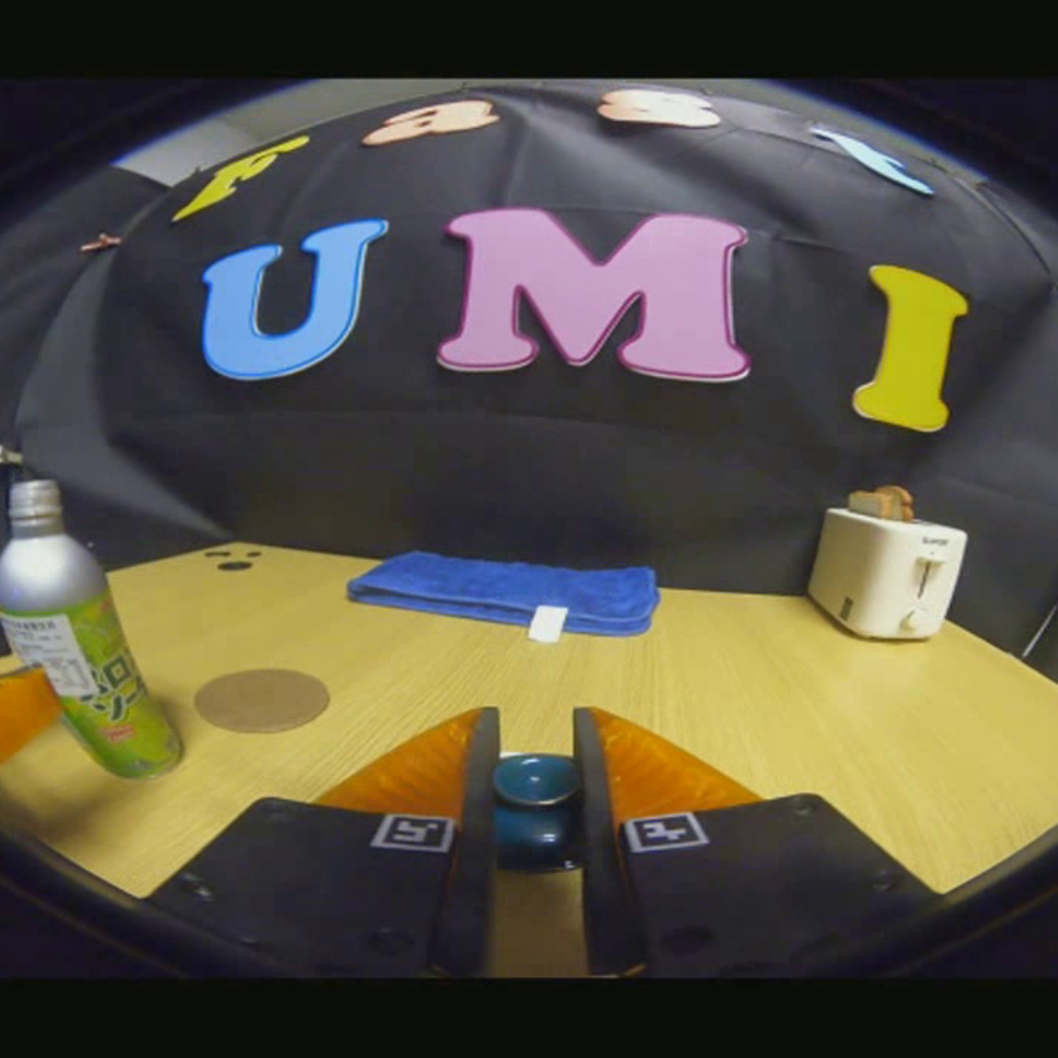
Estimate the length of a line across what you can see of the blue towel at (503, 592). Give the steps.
Actual size: about 34.6 cm
Opposite edges: (350, 581), (656, 603)
Size in the image = sqrt((656 - 350)^2 + (603 - 581)^2) = 307 px
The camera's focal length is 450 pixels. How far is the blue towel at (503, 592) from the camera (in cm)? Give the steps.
Distance = focal length * actual size / size in the image = 450 * 34.6 / 307 = 50.7 cm
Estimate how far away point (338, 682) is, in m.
0.295
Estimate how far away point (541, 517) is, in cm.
57.0
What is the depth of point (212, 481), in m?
0.559
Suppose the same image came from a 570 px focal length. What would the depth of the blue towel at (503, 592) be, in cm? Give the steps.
Distance = focal length * actual size / size in the image = 570 * 34.6 / 307 = 64.2 cm
